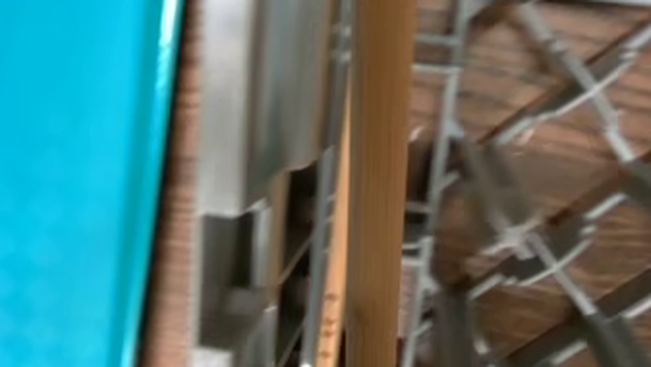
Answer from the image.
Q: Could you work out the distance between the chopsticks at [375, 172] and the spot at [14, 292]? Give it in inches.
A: 8.6
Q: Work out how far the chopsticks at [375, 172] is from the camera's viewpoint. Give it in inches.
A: 2.9
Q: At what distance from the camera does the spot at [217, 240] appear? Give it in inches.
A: 5.1
